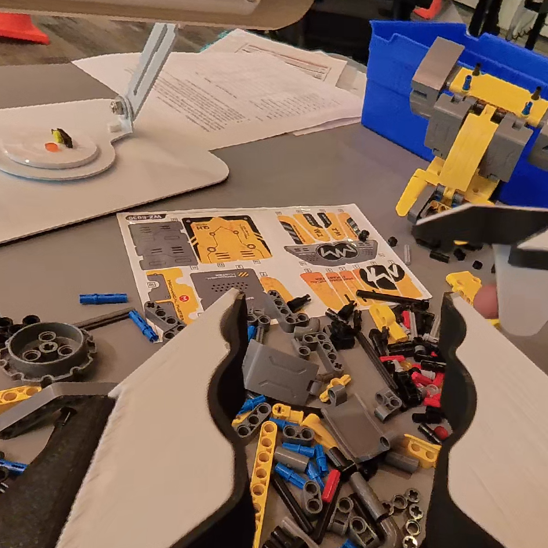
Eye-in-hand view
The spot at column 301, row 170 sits 457mm from the camera.
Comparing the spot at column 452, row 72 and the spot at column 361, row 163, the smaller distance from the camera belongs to the spot at column 452, row 72.
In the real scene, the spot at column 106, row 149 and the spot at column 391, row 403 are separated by 304mm, point to point.
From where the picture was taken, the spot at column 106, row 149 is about 412mm away.
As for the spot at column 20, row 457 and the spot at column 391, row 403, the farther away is the spot at column 391, row 403.
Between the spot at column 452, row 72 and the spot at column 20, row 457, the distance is 371mm.
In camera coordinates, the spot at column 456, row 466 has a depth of 69mm.
